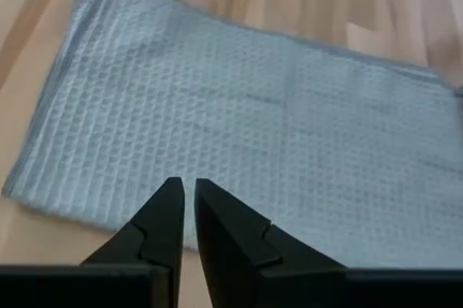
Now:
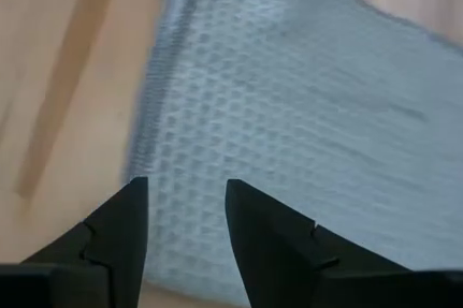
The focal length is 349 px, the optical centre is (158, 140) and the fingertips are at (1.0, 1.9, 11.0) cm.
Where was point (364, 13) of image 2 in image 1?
[232, 30]
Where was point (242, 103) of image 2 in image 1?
[111, 99]
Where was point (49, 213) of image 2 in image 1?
out of view
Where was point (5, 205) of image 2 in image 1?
out of view
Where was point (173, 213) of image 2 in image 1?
[48, 166]
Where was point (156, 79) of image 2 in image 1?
[49, 87]
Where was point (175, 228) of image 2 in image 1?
[48, 175]
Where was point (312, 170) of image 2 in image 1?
[166, 141]
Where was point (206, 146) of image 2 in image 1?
[80, 126]
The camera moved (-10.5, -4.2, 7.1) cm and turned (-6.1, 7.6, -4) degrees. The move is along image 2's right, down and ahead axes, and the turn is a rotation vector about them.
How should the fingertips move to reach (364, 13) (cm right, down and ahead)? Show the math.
Match in image 1: (232, 30)
Lens distortion: small
Corrected for the turn = (232, 30) rotated by (6.1, -7.6, 4) degrees = (196, -6)
Shift in x = 196 - 364 = -168 px
Pixels from centre = 196 - 158 = 38 px
Depth = (focal length * move right - pixels from centre * move ahead) / shift = (349 * (-10.5) - 38 * 7.1) / (-168) = (-3664.5 - 269.8) / (-168) = -3934.3 / (-168) = 23.4 cm
Right of the camera ≈ 14.0 cm
Down from the camera ≈ -8.6 cm
Offset = (right, down, depth) - fingertips = (14.0, -8.6, 23.4) - (1.0, 1.9, 11.0) = (13.0, -10.5, 12.4) cm
Is that point where the fingertips would close? no
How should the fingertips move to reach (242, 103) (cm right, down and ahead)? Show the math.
Match in image 1: (111, 99)
Lens distortion: small
Corrected for the turn = (111, 99) rotated by (6.1, -7.6, 4) degrees = (66, 54)
Shift in x = 66 - 242 = -176 px
Pixels from centre = 66 - 158 = -92 px
Depth = (focal length * move right - pixels from centre * move ahead) / shift = (349 * (-10.5) - (-92) * 7.1) / (-176) = (-3664.5 - (-653.2)) / (-176) = -3011.3 / (-176) = 17.1 cm
Right of the camera = (x - centre x) * depth / focal length = (242 - 158) * 17.1 / 349 = 4.1 cm
Down from the camera = (y - centre y) * depth / focal length = (103 - 140) * 17.1 / 349 = -1.8 cm
Offset = (right, down, depth) - fingertips = (4.1, -1.8, 17.1) - (1.0, 1.9, 11.0) = (3.1, -3.7, 6.1) cm
Is that point where the fingertips would close? no
